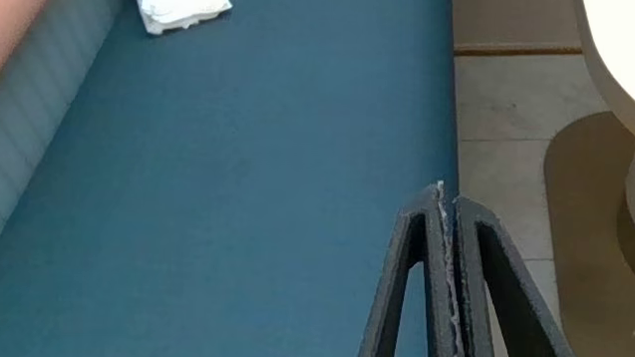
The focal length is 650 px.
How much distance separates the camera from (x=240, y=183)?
0.707 m

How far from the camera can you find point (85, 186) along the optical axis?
2.427ft

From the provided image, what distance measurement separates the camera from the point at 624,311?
3.180 feet

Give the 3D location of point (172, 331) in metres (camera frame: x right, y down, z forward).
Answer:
(-0.127, 0.137, 0.587)

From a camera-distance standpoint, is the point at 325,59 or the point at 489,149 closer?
the point at 325,59

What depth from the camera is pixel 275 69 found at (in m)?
0.844

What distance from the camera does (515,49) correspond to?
1.429 metres

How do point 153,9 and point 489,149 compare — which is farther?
point 489,149

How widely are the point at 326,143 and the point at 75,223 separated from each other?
0.905 feet

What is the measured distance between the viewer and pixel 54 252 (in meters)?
0.675

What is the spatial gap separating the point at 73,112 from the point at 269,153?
268 millimetres

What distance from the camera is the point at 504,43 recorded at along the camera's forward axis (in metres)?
1.423

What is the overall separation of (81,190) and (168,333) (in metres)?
0.229

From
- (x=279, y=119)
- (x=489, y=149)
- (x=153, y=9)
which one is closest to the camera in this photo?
(x=279, y=119)

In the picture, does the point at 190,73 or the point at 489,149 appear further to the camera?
the point at 489,149

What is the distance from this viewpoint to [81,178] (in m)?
0.751

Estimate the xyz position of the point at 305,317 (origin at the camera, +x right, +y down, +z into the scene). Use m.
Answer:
(-0.010, 0.124, 0.576)

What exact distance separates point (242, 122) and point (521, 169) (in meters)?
0.630

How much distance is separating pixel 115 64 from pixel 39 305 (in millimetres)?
379

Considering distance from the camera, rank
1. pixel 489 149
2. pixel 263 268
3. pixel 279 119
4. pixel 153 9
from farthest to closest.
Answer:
pixel 489 149 > pixel 153 9 > pixel 279 119 > pixel 263 268

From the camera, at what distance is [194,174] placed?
2.388ft

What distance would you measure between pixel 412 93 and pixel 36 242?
1.430 feet

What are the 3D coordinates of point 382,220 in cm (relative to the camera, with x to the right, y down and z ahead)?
(6.5, 4.3, 64.3)
